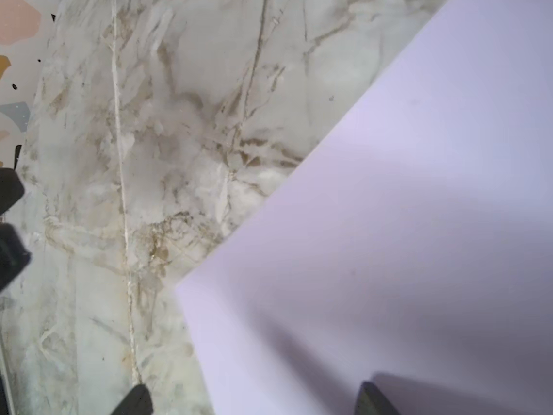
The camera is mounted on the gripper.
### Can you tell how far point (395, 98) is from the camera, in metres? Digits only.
0.112

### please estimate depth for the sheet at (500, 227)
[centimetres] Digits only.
9.0

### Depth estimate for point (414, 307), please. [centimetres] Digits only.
10.0

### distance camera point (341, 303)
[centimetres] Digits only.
11.3

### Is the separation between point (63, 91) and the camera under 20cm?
no

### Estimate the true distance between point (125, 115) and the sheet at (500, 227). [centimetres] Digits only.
22.7

